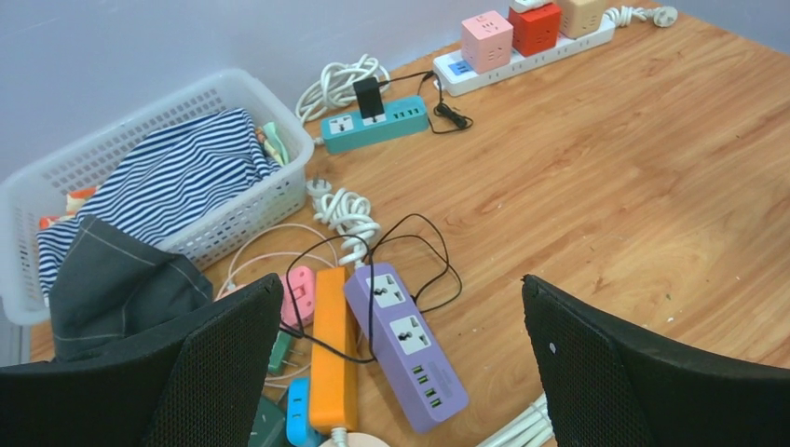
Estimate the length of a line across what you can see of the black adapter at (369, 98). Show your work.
Real size ≈ 5.9 cm
Edge pixels: (365, 79), (374, 119)
Size in the image = √((374 - 365)² + (119 - 79)²) = 41 px
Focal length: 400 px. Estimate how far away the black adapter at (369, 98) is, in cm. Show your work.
Distance from the camera = focal length × real size / size in the image = 400 × 5.9 / 41 = 57.6 cm
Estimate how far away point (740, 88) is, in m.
0.573
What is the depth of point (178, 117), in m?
0.578
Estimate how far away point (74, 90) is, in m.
0.507
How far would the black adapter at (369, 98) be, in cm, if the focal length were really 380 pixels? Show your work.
Distance from the camera = focal length × real size / size in the image = 380 × 5.9 / 41 = 54.7 cm
